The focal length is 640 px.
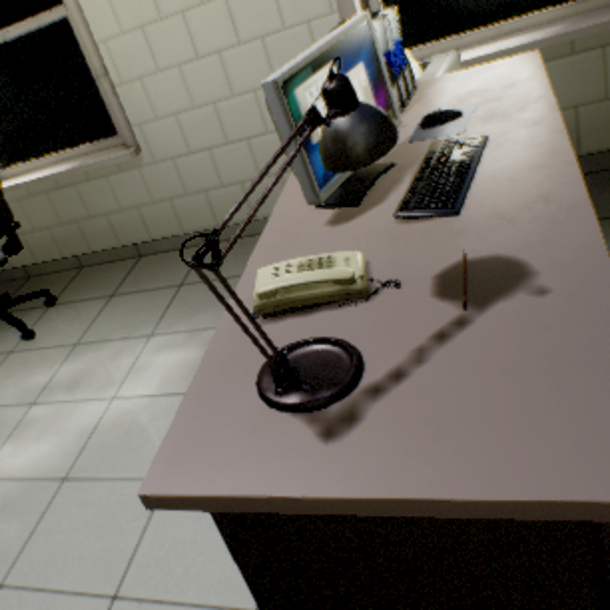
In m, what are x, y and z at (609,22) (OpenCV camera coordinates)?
(1.27, -1.21, 3.04)

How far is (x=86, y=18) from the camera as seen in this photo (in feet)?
11.2

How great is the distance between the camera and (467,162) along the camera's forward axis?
1832 mm

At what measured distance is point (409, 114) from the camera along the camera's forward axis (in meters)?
2.36

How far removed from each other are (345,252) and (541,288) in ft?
1.42

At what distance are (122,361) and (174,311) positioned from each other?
446mm

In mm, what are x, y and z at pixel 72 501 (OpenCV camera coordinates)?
(-933, 786, 2413)

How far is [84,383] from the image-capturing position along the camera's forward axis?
312cm

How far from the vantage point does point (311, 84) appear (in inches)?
66.9

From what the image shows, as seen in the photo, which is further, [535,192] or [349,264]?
[535,192]

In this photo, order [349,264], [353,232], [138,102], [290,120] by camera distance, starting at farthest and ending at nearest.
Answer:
[138,102] > [353,232] > [290,120] > [349,264]

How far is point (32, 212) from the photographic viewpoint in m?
4.24

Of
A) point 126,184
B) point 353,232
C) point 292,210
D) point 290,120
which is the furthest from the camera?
point 126,184

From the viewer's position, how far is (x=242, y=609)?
1863mm

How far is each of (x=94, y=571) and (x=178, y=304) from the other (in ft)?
5.68

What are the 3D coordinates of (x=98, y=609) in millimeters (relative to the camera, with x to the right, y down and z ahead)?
(-673, 987, 1965)

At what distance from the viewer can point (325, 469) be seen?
3.43 feet

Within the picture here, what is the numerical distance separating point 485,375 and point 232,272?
268 centimetres

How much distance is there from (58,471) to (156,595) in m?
0.88

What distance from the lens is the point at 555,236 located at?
4.75 feet

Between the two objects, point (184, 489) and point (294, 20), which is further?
point (294, 20)

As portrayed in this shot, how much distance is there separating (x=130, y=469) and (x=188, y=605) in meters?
0.72

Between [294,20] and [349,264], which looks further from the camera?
[294,20]
